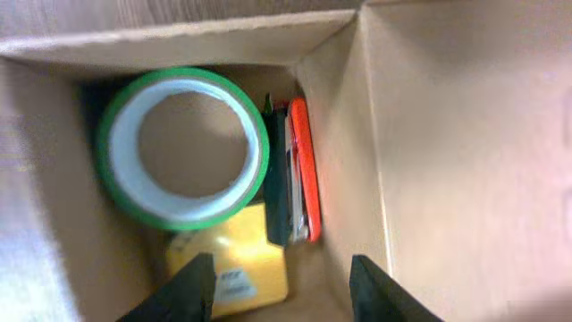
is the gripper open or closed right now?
The gripper is open, with a clear gap between its two fingers.
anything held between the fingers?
No, there's nothing held between the fingers.
What three-part shift, in the hand's frame, reaches the container at pixel (429, 134)?
right 0.069 m / up 0.026 m / forward 0.058 m
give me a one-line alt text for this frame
Blurry top-down view into a cardboard box of small items, with two dark gripper fingers at the bottom edge.
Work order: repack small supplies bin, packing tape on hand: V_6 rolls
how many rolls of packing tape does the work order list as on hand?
The work order lists V_6 rolls of packing tape on hand.
Determine the left-right offset of the green tape roll at pixel (183, 148) from the fingertips.
left 0.072 m
